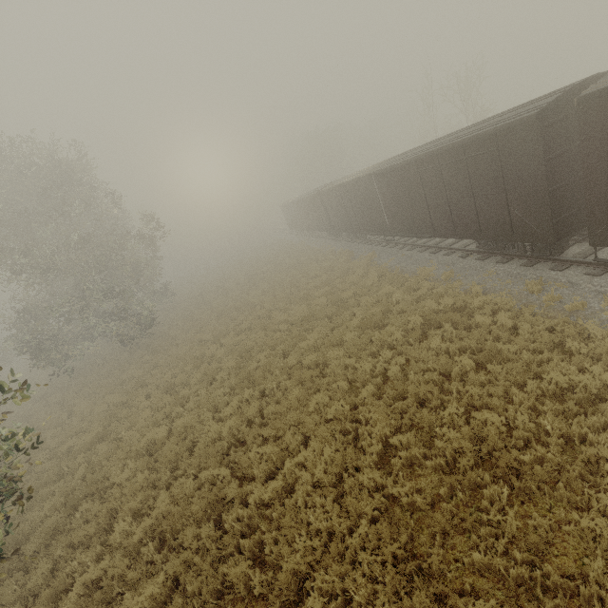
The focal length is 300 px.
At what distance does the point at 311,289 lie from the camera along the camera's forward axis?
2002cm

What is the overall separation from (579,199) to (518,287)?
9.57 ft

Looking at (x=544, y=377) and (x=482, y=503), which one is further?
(x=544, y=377)

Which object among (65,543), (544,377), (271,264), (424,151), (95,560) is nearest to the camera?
(544,377)

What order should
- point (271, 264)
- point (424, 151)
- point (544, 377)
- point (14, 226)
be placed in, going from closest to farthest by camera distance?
point (544, 377) → point (424, 151) → point (14, 226) → point (271, 264)

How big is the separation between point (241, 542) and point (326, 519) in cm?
180

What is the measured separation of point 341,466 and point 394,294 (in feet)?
27.7

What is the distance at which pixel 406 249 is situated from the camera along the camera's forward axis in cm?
1802

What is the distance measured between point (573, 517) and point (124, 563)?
8421mm

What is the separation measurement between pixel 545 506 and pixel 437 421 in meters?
2.21

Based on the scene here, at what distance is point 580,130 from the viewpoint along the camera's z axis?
714cm

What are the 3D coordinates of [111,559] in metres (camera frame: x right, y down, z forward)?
(-4.67, 6.19, 7.38)

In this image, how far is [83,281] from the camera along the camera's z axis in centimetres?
1823

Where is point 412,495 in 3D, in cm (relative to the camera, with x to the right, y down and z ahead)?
(215, 378, 600)

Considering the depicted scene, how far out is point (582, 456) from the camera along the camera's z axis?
5.05m

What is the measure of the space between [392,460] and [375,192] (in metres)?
14.3

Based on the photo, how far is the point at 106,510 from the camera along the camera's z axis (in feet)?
27.7

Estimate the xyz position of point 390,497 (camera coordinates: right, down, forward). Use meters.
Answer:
(1.77, 3.93, 6.18)

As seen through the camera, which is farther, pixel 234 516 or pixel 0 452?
pixel 0 452

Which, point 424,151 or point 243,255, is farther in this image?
point 243,255

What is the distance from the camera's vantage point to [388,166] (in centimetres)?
1462

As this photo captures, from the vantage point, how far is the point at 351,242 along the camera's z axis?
25500 mm

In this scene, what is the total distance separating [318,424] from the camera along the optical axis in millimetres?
8359
